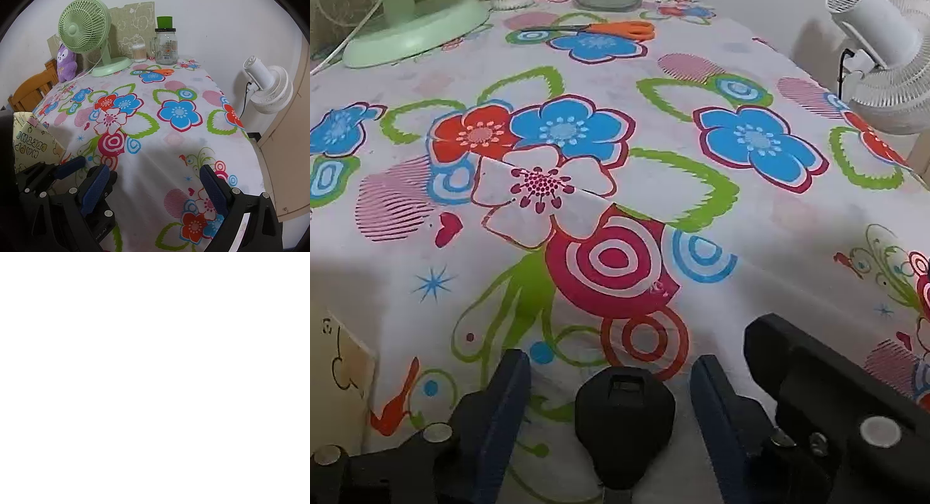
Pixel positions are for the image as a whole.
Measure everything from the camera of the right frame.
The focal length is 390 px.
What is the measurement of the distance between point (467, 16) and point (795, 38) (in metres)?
0.59

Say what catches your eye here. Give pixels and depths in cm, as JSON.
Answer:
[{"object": "orange-handled scissors", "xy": [603, 28], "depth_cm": 32.3}, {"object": "flower-print tablecloth", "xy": [735, 223], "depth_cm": 16.9}]

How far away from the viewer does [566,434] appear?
0.11 meters

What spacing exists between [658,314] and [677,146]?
10.5 centimetres

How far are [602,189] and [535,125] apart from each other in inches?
2.71

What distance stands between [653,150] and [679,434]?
142mm

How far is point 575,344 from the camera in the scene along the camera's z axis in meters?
0.13

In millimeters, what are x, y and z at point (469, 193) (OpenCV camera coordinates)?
(-72, -28, 175)

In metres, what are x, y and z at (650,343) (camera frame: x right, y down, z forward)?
(0.011, 0.032, 0.132)

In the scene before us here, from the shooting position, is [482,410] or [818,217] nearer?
[482,410]

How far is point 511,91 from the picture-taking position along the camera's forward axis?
0.787 feet

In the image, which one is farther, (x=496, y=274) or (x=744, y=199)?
(x=744, y=199)

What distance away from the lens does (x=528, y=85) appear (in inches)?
9.62

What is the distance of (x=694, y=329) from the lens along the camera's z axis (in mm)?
136

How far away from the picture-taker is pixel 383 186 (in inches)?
7.01

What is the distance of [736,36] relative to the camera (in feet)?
1.11

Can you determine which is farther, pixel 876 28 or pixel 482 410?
pixel 876 28

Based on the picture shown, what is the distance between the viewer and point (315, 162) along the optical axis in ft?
0.64
